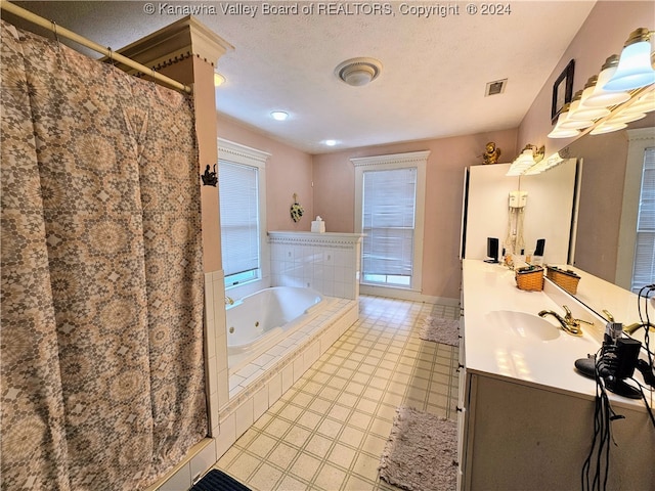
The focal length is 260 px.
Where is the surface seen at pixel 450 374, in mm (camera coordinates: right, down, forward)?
(1028, 1079, 2164)

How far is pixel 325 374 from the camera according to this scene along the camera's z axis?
217 centimetres

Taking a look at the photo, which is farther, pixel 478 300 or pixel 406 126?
pixel 406 126

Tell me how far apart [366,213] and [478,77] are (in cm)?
241

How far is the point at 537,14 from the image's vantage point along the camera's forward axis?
1.38 metres

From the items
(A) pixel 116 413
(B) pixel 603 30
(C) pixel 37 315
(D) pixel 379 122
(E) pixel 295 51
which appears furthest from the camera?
(D) pixel 379 122

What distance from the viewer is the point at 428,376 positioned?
214cm

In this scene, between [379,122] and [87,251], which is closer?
[87,251]

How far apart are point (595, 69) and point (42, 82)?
230 centimetres

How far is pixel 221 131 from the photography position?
2818 mm

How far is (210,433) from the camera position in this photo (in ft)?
4.58

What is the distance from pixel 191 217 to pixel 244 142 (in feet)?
7.25

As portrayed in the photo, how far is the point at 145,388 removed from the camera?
1084 millimetres

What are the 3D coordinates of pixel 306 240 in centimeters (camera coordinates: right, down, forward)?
(-28, -6, 342)

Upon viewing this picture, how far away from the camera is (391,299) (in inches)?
163

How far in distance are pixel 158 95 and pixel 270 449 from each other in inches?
74.7

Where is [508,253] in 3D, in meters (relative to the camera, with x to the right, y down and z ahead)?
(1.92, 0.08, 2.76)

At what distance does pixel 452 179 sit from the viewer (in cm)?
361

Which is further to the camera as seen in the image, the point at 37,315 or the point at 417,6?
the point at 417,6

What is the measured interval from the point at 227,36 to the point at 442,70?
4.85 ft

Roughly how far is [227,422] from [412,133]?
11.7 ft

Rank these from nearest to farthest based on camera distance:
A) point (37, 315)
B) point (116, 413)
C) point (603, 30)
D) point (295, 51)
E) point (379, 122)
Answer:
point (37, 315), point (116, 413), point (603, 30), point (295, 51), point (379, 122)

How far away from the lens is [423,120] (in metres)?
2.91
